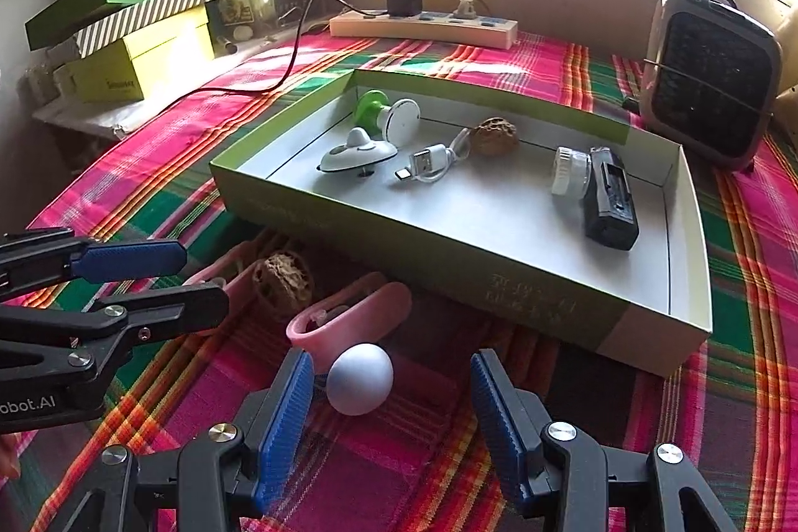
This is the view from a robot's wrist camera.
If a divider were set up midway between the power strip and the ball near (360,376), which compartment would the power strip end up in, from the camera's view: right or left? right
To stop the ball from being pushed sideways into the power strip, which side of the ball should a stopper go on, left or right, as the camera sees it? right
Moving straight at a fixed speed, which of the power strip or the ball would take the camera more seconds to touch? the power strip
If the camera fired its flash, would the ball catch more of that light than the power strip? yes
